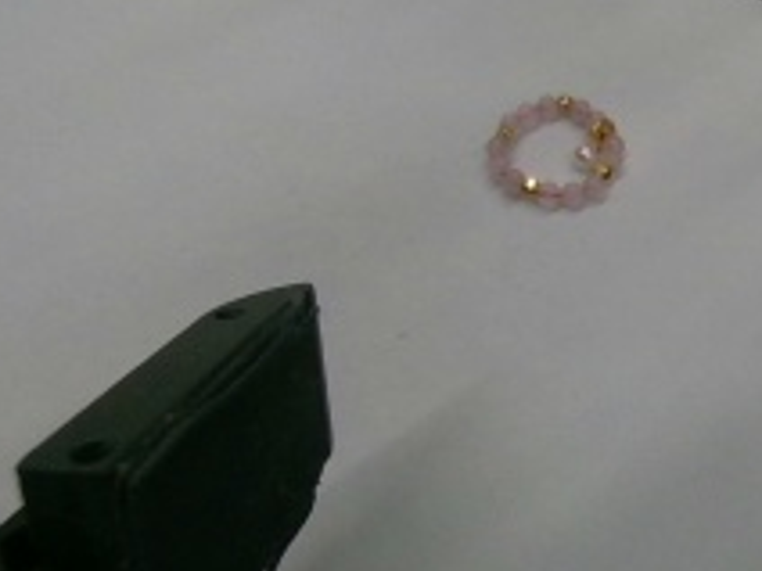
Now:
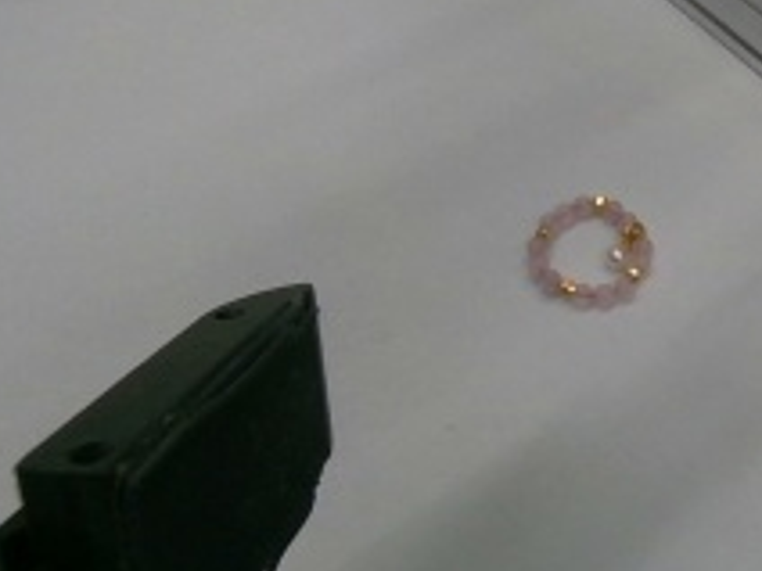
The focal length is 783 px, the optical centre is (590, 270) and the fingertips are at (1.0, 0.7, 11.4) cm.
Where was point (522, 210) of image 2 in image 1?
[481, 106]
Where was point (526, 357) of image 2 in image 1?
[488, 260]
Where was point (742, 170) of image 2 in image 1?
[717, 69]
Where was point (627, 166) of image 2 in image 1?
[593, 67]
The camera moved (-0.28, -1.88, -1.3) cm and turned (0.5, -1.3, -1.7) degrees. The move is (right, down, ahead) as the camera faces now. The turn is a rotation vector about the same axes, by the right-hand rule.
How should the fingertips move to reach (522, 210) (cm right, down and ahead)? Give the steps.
In image 1: (481, 106)
Lens distortion: small
Corrected for the turn = (481, 106) rotated by (-0.5, 1.3, 1.7) degrees = (504, 111)
Disparity in y = 111 - 210 = -99 px
Pixels from centre = 111 - 270 = -159 px
Depth = (focal length · move down - pixels from centre · move ahead) / disparity = (783 · (-1.88) - (-159) · (-1.3)) / (-99) = (-1472.04 - 206.7) / (-99) = -1678.74 / (-99) = 17.0 cm
Right of the camera = (x - centre x) · depth / focal length = (522 - 590) · 17.0 / 783 = -1.5 cm
Down from the camera = (y - centre y) · depth / focal length = (210 - 270) · 17.0 / 783 = -1.3 cm
Offset = (right, down, depth) - fingertips = (-1.5, -1.3, 17.0) - (1.0, 0.7, 11.4) = (-2.5, -2.0, 5.6) cm
Would the fingertips close on that exact spot? no
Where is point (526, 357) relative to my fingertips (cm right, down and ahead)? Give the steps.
In image 1: (488, 260)
Lens distortion: small
Corrected for the turn = (488, 260) rotated by (-0.5, 1.3, 1.7) degrees = (506, 264)
Disparity in y = 264 - 357 = -93 px
Pixels from centre = 264 - 270 = -6 px
Depth = (focal length · move down - pixels from centre · move ahead) / disparity = (783 · (-1.88) - (-6) · (-1.3)) / (-93) = (-1472.04 - 7.8) / (-93) = -1479.84 / (-93) = 15.9 cm
Right of the camera = (x - centre x) · depth / focal length = (526 - 590) · 15.9 / 783 = -1.3 cm
Down from the camera = (y - centre y) · depth / focal length = (357 - 270) · 15.9 / 783 = 1.8 cm
Offset = (right, down, depth) - fingertips = (-1.3, 1.8, 15.9) - (1.0, 0.7, 11.4) = (-2.3, 1.1, 4.5) cm
Would the fingertips close on that exact spot? no
